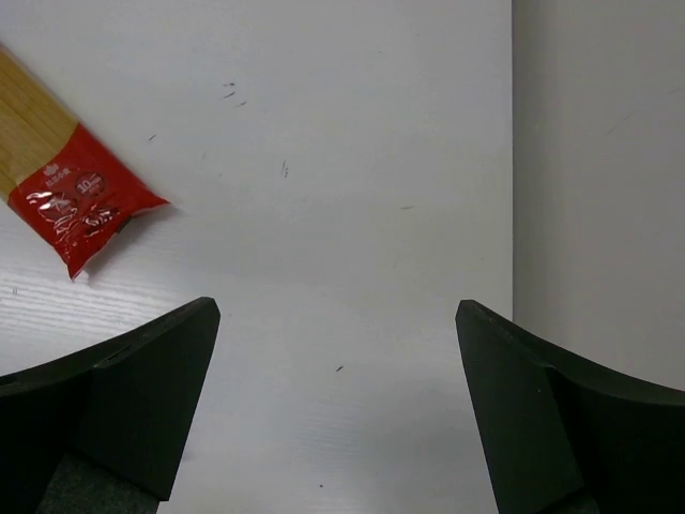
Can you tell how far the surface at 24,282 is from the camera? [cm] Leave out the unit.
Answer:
31.5
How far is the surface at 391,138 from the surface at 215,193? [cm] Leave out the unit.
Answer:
17.2
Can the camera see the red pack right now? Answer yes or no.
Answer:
Yes.
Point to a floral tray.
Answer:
Can't see any floral tray.
